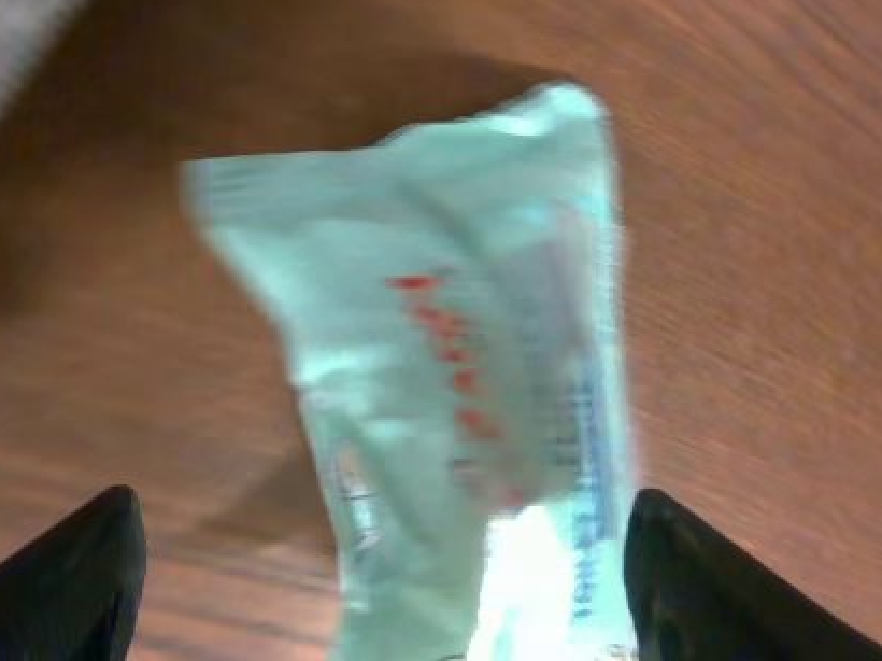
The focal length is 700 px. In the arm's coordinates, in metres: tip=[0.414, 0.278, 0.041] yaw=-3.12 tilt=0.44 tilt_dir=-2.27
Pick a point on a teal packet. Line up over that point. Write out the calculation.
Teal packet: at (439, 347)
Where the gripper would land: (310, 424)
Gap right in the picture ≈ 0.024 m
Gap up in the picture ≈ 0.015 m
Picture right, in the arm's axes = (cos(yaw), sin(yaw)) = (cos(-3.12), sin(-3.12)) = (-1.000, -0.022)
Picture up, in the arm's axes = (-sin(yaw), cos(yaw)) = (0.022, -1.000)
Move = gap right * picture right + gap up * picture up = 0.024 * (-1.000, -0.022) + 0.015 * (0.022, -1.000) = (-0.024, -0.016) m
New position = tip + move = (0.414, 0.278) + (-0.024, -0.016) = (0.390, 0.262) m
Length of the move = sqrt((-0.024)^2 + (-0.016)^2) = 0.029 m
Lined up before moving (within 0.02 m)? 0.029 >= 0.02, so no
